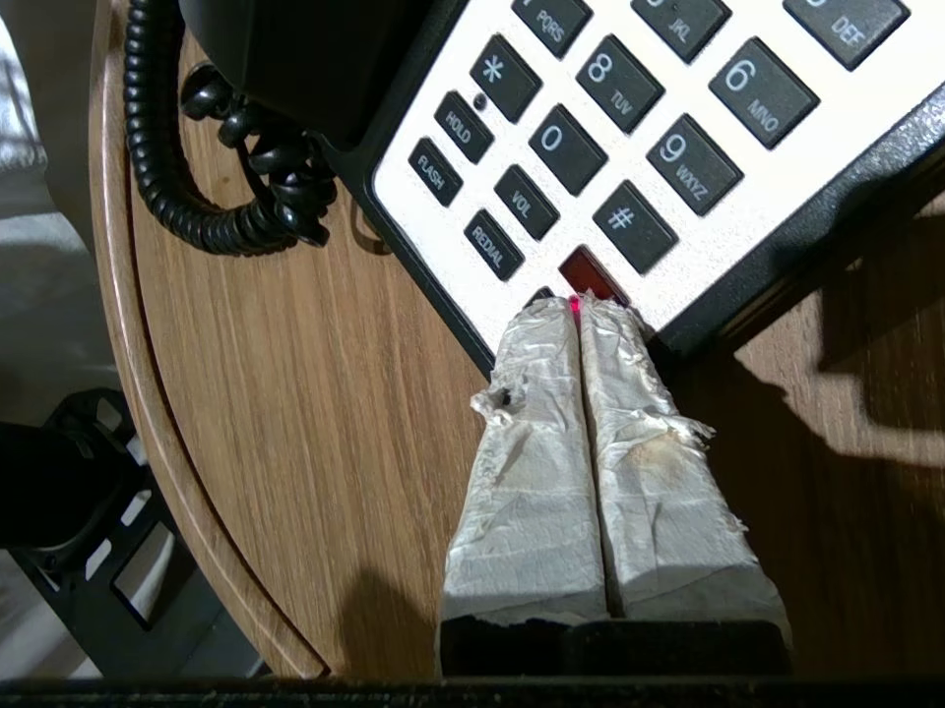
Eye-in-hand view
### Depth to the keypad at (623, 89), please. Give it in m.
0.117 meters

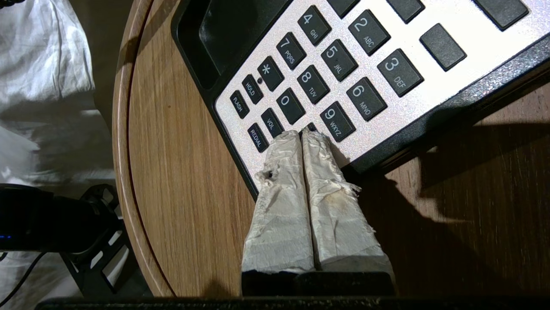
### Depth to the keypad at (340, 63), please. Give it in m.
0.118 meters

